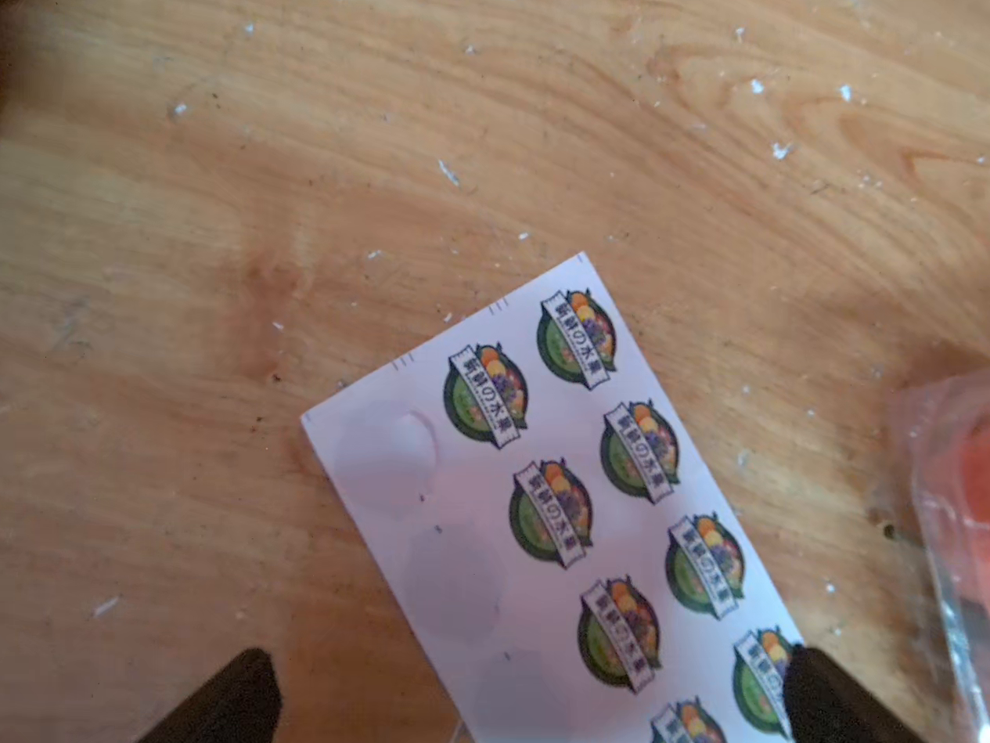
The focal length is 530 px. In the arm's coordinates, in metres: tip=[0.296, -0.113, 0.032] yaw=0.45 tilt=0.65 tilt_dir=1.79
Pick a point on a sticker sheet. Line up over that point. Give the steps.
Sticker sheet: at (561, 559)
Spot straight below the gripper: (509, 640)
Offset right in the image ≈ 0.012 m
Offset up in the image ≈ 0.015 m
Image right, in the arm's axes = (cos(yaw), sin(yaw)) = (cos(0.45), sin(0.45)) = (0.900, 0.435)
Image up, in the arm's axes = (-sin(yaw), cos(yaw)) = (-0.435, 0.900)
Move = offset right × image right + offset up × image up = 0.012 × (0.900, 0.435) + 0.015 × (-0.435, 0.900) = (0.004, 0.019) m
New position = tip + move = (0.296, -0.113) + (0.004, 0.019) = (0.300, -0.094) m
Length of the move = √(0.004² + 0.019²) = 0.019 m
Already lined up (within 0.02 m)? 0.019 < 0.02, so yes
